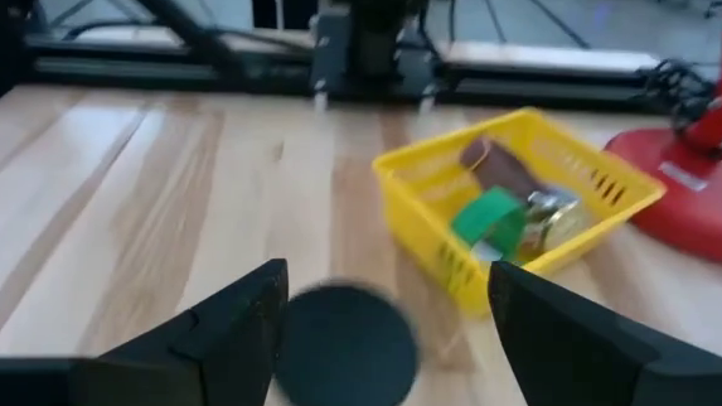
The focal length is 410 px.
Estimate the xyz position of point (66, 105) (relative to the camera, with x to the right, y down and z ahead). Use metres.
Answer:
(-0.284, -0.094, 0.386)

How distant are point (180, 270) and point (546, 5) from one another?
159.72 inches

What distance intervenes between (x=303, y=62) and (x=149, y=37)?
192 mm

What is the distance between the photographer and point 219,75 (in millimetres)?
412

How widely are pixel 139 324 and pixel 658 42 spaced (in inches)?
151.20

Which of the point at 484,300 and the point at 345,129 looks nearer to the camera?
the point at 484,300

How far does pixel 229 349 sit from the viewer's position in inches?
2.69

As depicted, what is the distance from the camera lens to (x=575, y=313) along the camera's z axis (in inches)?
2.95

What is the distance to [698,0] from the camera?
3.882 meters

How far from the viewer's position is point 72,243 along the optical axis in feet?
0.866

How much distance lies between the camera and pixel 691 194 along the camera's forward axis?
0.308m

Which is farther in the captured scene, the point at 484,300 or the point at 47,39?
the point at 47,39

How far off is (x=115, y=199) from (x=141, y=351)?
0.923ft

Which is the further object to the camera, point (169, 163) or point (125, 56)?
point (125, 56)

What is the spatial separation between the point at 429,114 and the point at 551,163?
14.1 centimetres

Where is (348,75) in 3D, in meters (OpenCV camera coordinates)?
(-0.013, -0.129, 0.416)

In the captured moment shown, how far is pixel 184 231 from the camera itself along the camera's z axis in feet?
0.919

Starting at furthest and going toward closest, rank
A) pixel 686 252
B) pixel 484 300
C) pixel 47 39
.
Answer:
pixel 47 39, pixel 686 252, pixel 484 300

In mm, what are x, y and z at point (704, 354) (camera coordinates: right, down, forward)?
(51, 23, 62)

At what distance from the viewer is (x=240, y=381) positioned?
7.3 centimetres

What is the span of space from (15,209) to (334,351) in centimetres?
29.0

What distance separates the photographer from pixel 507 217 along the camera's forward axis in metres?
0.226

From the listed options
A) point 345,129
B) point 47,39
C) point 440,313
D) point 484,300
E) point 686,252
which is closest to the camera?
point 484,300
